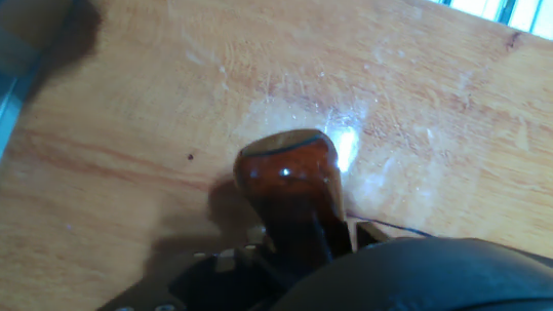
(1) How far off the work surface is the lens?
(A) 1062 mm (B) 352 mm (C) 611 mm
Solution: (B)
